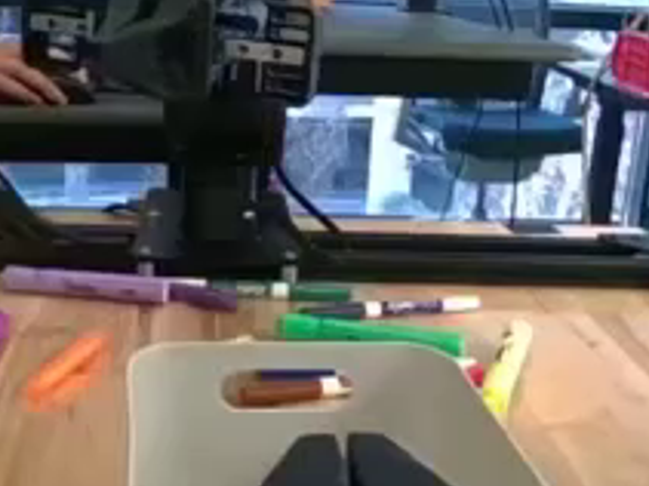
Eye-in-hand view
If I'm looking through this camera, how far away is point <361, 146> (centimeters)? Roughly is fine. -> approx. 335cm
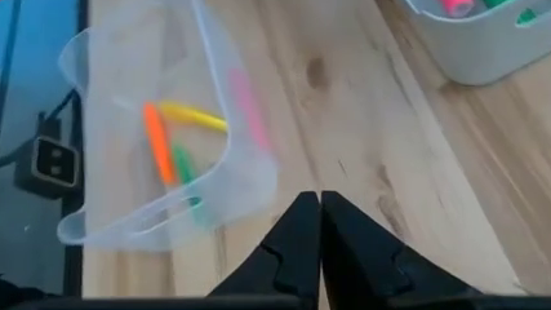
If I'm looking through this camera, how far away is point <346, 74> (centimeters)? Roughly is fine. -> approx. 33cm
